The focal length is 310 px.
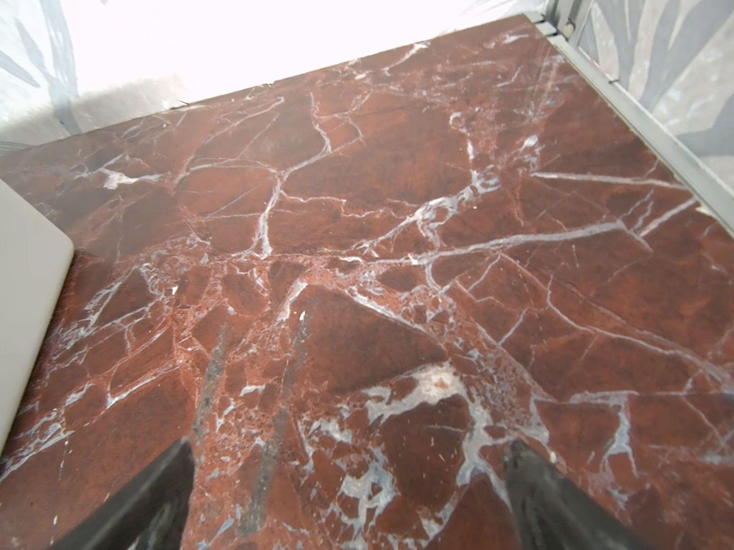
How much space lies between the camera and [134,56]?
0.334 metres

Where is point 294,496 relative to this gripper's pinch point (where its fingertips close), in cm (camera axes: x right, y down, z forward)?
(-2.7, 4.9, 5.2)

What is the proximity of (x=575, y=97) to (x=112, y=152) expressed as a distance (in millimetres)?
441

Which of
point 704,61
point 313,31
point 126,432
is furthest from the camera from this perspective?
point 313,31

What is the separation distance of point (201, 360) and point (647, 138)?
0.329 meters

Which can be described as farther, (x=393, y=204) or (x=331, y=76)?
(x=331, y=76)

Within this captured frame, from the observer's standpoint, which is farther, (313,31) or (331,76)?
(313,31)

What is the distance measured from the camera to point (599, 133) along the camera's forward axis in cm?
23.8

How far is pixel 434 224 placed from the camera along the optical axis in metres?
0.216

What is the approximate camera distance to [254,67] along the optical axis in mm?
365

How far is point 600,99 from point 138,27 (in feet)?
1.464

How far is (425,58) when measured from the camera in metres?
0.319

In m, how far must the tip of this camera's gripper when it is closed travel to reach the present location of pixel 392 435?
0.069

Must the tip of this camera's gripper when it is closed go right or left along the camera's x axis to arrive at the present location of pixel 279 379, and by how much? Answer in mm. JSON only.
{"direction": "left", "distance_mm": 43}

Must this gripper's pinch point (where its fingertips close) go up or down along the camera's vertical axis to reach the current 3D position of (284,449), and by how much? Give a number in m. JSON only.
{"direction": "down", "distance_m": 0.033}

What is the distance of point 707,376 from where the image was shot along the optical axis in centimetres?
15.4

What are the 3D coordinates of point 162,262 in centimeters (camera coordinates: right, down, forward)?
(-15.8, -0.9, 22.8)

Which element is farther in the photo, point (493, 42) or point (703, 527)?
point (493, 42)

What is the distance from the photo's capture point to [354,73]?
32.4 cm

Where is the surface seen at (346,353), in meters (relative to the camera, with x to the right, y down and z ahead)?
(-0.013, 0.043, 0.178)

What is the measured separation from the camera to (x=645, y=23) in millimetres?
298

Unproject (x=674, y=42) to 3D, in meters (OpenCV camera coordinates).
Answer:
(0.252, -0.180, 0.278)

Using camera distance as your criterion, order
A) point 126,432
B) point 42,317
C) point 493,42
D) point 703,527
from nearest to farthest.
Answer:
point 703,527 → point 126,432 → point 42,317 → point 493,42

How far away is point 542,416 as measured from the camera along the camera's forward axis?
15.3 centimetres

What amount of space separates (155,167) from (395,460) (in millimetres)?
320

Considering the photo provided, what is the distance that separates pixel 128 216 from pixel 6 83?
27.2 cm

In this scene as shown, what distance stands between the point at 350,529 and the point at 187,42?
0.446 meters
